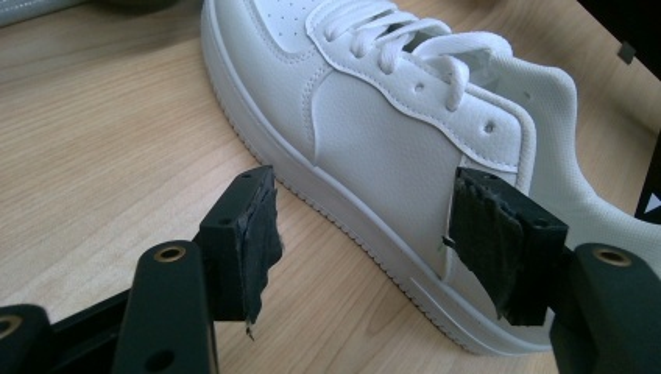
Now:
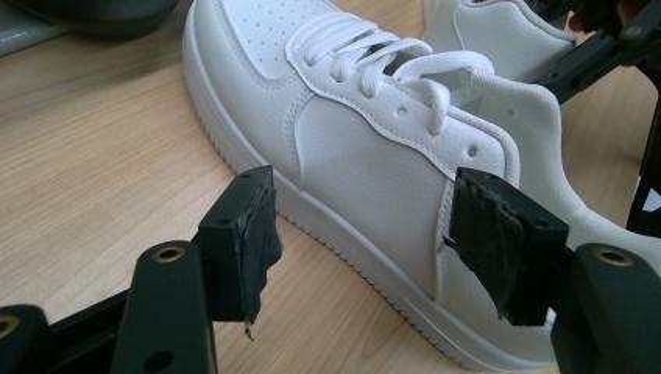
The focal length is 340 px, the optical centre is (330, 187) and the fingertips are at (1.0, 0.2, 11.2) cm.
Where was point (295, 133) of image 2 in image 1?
[312, 107]
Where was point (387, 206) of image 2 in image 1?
[400, 182]
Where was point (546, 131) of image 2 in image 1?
[561, 115]
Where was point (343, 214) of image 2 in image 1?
[355, 190]
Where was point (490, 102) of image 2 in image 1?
[506, 84]
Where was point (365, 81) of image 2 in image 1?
[384, 58]
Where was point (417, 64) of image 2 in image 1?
[435, 43]
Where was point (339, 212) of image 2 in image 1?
[350, 188]
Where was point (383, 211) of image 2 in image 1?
[395, 187]
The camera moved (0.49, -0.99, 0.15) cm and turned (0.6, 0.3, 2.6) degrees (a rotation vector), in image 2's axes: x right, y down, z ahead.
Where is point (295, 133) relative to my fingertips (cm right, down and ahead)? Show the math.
Match in image 1: (312, 107)
Lens distortion: small
Without the rotation = (312, 107) rotated by (-0.6, -0.3, -2.6) degrees = (307, 112)
Shift in y = 112 - 133 = -21 px
Pixels from centre = 112 - 187 = -75 px
Depth = (focal length * move down - pixels from centre * move ahead) / shift = (340 * (-0.99) - (-75) * 0.15) / (-21) = (-336.6 - (-11.25)) / (-21) = -325.35 / (-21) = 15.5 cm
Right of the camera = (x - centre x) * depth / focal length = (295 - 330) * 15.5 / 340 = -1.6 cm
Down from the camera = (y - centre y) * depth / focal length = (133 - 187) * 15.5 / 340 = -2.5 cm
Offset = (right, down, depth) - fingertips = (-1.6, -2.5, 15.5) - (1.0, 0.2, 11.2) = (-2.6, -2.7, 4.3) cm
Between the fingers? no
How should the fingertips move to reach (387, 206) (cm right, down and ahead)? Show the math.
Match in image 1: (400, 182)
Lens distortion: small
Without the rotation = (400, 182) rotated by (-0.6, -0.3, -2.6) degrees = (398, 182)
Shift in y = 182 - 206 = -24 px
Pixels from centre = 182 - 187 = -5 px
Depth = (focal length * move down - pixels from centre * move ahead) / shift = (340 * (-0.99) - (-5) * 0.15) / (-24) = (-336.6 - (-0.75)) / (-24) = -335.85 / (-24) = 14.0 cm
Right of the camera = (x - centre x) * depth / focal length = (387 - 330) * 14.0 / 340 = 2.3 cm
Down from the camera = (y - centre y) * depth / focal length = (206 - 187) * 14.0 / 340 = 0.8 cm
Offset = (right, down, depth) - fingertips = (2.3, 0.8, 14.0) - (1.0, 0.2, 11.2) = (1.3, 0.6, 2.8) cm
Between the fingers? no
